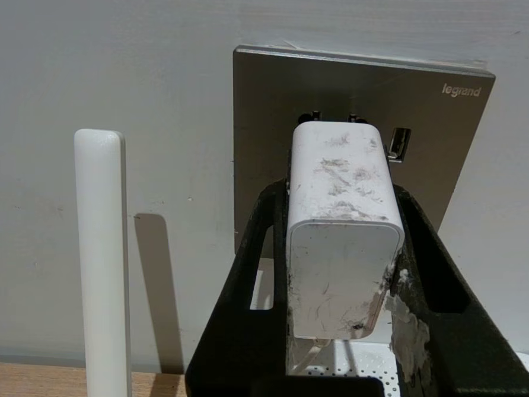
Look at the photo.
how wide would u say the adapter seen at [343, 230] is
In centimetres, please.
3.1 centimetres
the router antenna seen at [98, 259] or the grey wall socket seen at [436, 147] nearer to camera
the router antenna
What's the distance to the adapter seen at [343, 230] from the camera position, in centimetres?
10.2 centimetres
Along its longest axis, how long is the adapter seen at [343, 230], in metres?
0.070 metres
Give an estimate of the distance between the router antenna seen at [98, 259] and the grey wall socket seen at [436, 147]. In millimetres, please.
123 millimetres
